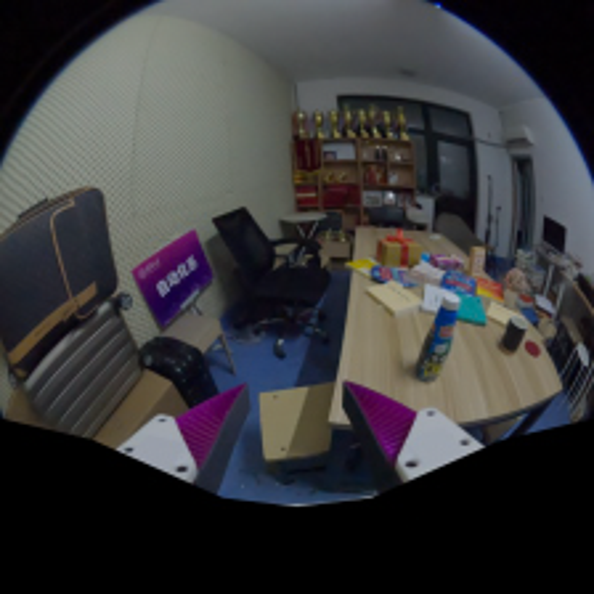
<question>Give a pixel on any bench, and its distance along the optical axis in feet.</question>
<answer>(x=399, y=332), 2.1 feet</answer>
